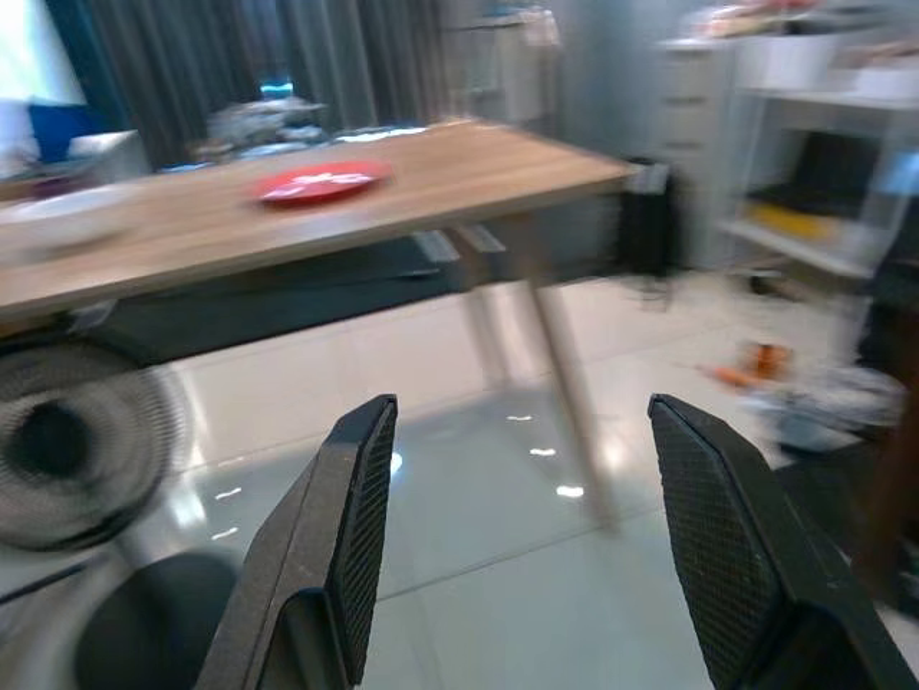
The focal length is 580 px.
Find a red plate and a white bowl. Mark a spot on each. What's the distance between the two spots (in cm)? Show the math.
Red plate: pixel (320, 183), depth ≈ 85.8 cm
White bowl: pixel (68, 222), depth ≈ 81.1 cm
Offset across the image ≈ 35.0 cm
Depth offset = 85.8 − 81.1 = 4.7 cm
Distance = √(offset across the image² + depth offset²) = √(35.0² + 4.7²) = 35.3 cm
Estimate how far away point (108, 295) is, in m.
0.660
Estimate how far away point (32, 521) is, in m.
0.779
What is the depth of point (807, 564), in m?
0.067
